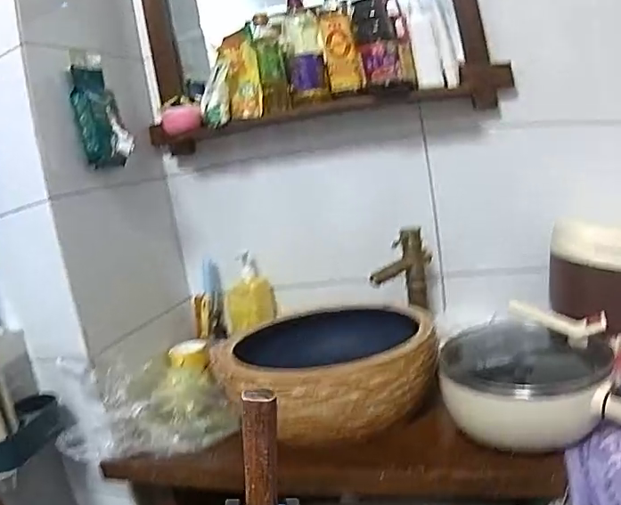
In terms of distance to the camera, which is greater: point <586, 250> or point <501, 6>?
Farther: point <501, 6>
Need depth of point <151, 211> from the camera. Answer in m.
Maybe 1.186 m.
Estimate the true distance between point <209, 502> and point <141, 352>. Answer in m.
They're about 0.340 m apart.
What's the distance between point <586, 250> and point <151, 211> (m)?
Straight line: 0.884 m.
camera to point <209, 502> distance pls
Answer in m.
The camera is 0.953 m from point <209, 502>.
